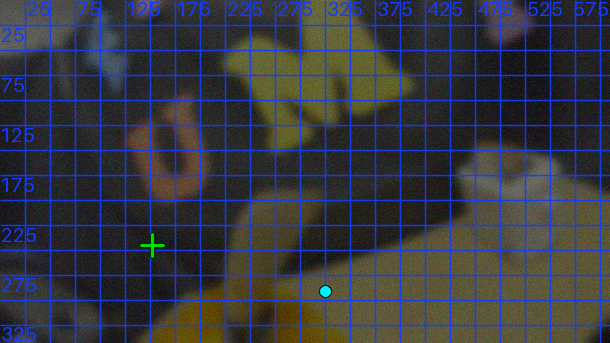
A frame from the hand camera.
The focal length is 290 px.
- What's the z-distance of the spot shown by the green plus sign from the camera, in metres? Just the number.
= 0.881
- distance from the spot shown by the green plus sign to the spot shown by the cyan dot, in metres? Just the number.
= 0.648
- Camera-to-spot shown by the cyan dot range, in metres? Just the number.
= 0.611
